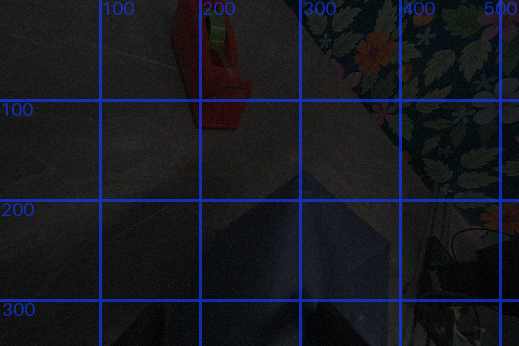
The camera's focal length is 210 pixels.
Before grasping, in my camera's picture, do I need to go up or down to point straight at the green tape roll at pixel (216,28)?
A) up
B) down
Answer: A
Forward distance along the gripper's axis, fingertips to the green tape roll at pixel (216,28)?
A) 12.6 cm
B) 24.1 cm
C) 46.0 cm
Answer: B
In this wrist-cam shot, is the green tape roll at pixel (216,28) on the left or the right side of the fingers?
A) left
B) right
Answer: A
